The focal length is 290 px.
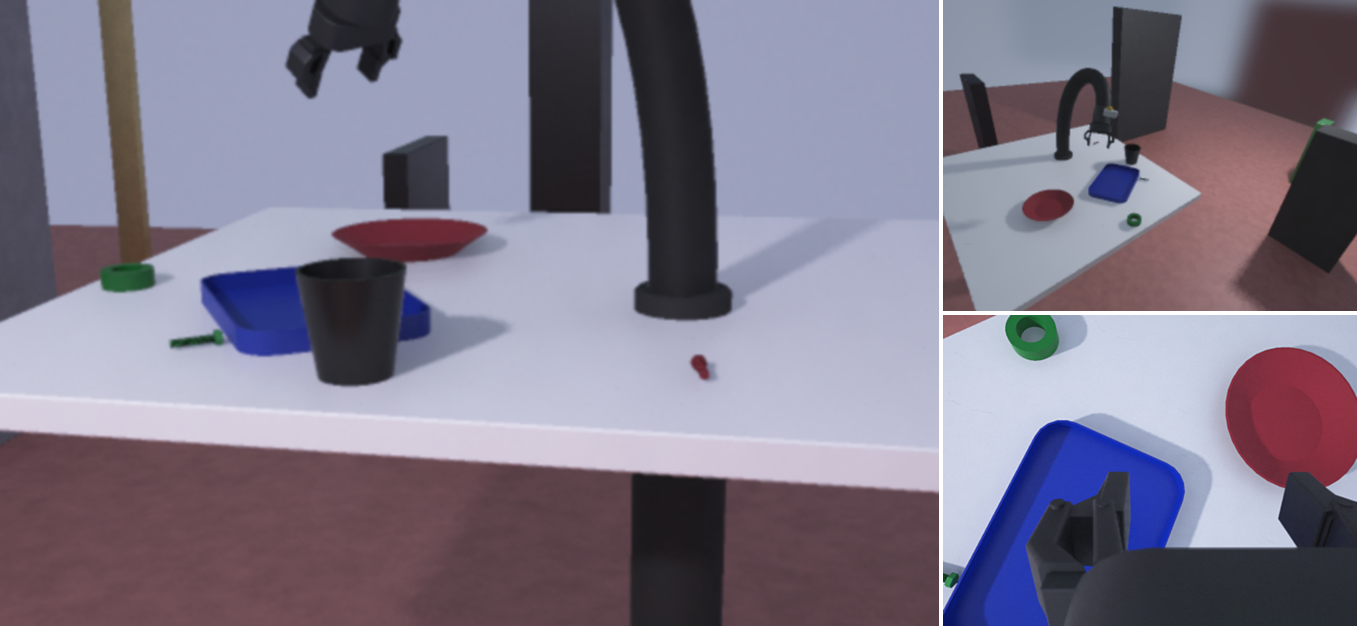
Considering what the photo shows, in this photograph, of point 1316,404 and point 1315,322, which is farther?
point 1315,322

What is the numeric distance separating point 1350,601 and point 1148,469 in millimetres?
286

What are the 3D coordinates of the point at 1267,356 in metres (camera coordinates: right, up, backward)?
(0.145, 0.140, -0.356)

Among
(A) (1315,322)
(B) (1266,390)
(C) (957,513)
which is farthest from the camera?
(A) (1315,322)

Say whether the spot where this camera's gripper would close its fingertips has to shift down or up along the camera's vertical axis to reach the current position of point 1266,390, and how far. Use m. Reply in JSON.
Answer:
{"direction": "up", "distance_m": 0.113}

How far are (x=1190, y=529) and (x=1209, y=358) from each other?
0.704ft

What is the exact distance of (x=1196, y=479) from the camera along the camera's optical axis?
341 millimetres

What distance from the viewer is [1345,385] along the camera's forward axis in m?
0.363

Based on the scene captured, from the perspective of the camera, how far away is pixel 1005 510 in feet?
0.993

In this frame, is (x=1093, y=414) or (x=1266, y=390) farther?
(x=1266, y=390)

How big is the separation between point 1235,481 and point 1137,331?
0.725 feet

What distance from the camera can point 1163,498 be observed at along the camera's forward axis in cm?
32.9

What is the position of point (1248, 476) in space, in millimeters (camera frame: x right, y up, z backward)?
(120, -7, -351)

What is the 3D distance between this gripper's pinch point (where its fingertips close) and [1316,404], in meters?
0.330

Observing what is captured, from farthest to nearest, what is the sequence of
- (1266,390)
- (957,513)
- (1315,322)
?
1. (1315,322)
2. (1266,390)
3. (957,513)

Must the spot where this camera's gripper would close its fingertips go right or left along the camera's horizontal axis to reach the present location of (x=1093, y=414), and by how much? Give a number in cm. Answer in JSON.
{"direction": "left", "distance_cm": 9.0}

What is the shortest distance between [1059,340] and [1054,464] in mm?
150

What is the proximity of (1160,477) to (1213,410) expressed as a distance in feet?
0.357

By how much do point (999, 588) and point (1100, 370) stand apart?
0.856 feet

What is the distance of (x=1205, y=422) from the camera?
354mm

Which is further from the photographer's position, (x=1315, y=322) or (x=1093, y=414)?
(x=1315, y=322)

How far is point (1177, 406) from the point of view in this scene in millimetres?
352

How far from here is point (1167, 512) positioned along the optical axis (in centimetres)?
32.7

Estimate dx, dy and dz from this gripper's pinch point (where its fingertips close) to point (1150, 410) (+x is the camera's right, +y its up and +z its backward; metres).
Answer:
(-0.024, 0.083, -0.222)

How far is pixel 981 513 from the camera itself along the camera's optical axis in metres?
0.302

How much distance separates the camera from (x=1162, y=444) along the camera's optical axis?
0.341m

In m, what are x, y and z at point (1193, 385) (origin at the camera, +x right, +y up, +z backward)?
(0.054, 0.106, -0.359)
